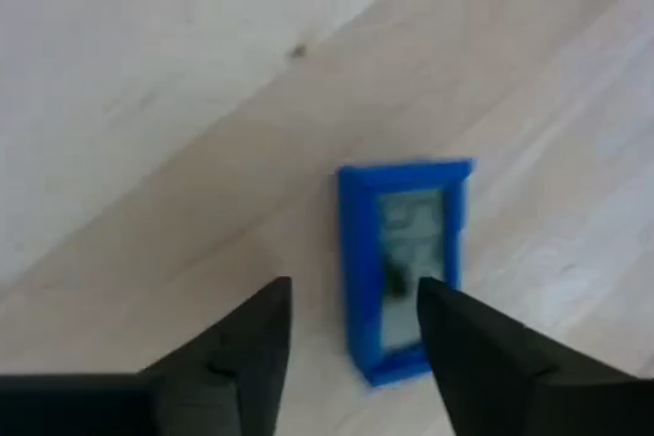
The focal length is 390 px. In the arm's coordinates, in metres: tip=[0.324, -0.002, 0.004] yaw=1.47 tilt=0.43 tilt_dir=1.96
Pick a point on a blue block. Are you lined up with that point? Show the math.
Blue block: pixel (406, 242)
Where the gripper would land: (354, 291)
Gap right in the image ≈ 0.015 m
Gap up in the image ≈ 0.014 m
Image right, in the arm's axes = (cos(yaw), sin(yaw)) = (cos(1.47), sin(1.47)) = (0.101, 0.995)
Image up, in the arm's axes = (-sin(yaw), cos(yaw)) = (-0.995, 0.101)
Move = gap right × image right + gap up × image up = 0.015 × (0.101, 0.995) + 0.014 × (-0.995, 0.101) = (-0.012, 0.016) m
Goal = tip + move = (0.324, -0.002) + (-0.012, 0.016) = (0.312, 0.014) m
Length of the move = √((-0.012)² + 0.016²) = 0.02000 m
Lined up (within 0.02 m)? 0.02000 ≥ 0.02, so no
